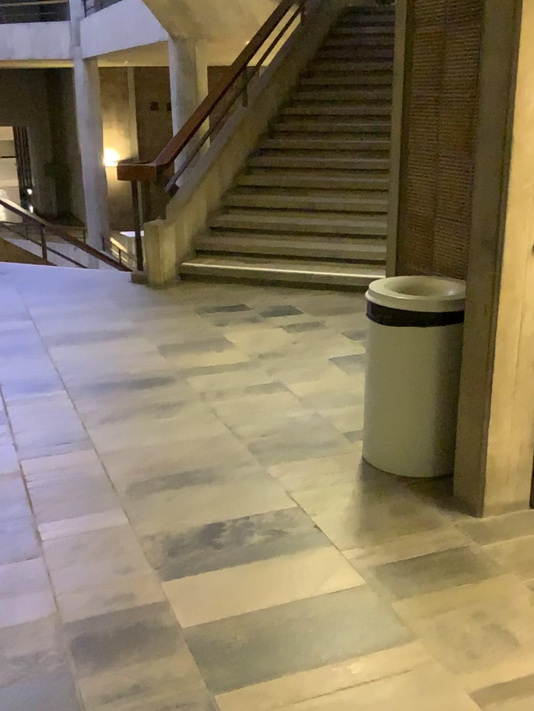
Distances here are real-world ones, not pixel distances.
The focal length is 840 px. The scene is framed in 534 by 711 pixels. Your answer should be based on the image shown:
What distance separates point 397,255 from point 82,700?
2.43 m

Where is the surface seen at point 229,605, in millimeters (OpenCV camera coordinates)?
(-109, 743, 2503)

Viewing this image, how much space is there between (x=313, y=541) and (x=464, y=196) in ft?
5.29

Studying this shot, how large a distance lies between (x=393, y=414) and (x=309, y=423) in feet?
2.32

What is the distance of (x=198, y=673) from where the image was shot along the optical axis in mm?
2202

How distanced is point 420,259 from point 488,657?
196 cm

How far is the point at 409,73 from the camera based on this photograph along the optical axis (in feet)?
11.9

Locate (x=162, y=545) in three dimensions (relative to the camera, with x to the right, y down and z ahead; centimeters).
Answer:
(-35, 64, 284)

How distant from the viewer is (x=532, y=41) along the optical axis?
8.54 ft

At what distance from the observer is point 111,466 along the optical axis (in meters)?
3.45

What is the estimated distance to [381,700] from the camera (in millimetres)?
2094

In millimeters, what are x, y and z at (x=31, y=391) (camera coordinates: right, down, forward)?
(-1193, 180, 4316)

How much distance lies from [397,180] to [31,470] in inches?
79.0

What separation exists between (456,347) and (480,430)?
1.16 ft

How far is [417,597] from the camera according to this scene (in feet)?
8.32

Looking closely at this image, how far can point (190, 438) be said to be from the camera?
12.2 feet

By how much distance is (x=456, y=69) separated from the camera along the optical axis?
346cm

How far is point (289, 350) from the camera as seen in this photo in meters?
4.92
